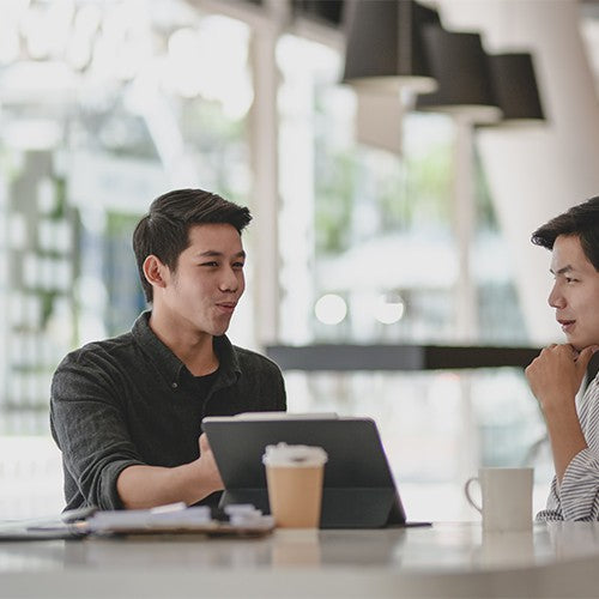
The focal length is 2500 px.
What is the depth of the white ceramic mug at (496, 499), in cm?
379.7
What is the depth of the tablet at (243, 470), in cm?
388.9
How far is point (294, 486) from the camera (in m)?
3.665
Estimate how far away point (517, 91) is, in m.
11.209
